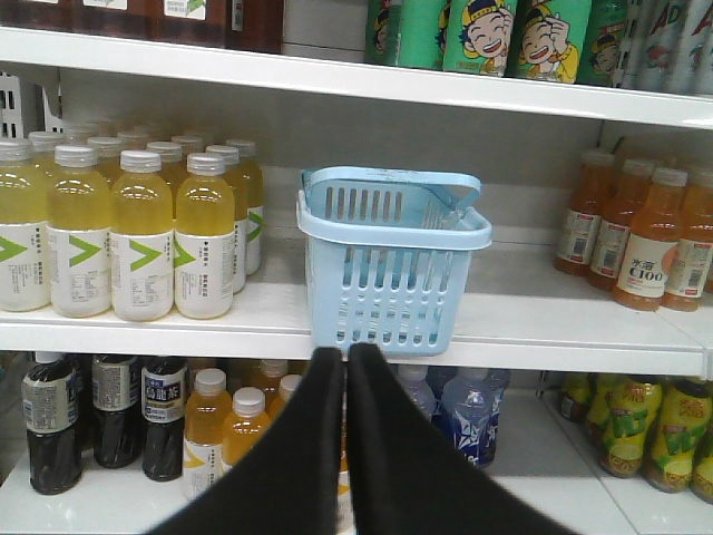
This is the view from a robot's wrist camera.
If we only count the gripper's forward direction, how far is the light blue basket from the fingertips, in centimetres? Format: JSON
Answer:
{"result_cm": 37.7}
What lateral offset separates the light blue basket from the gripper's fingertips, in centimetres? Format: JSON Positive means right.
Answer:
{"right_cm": 5.5}
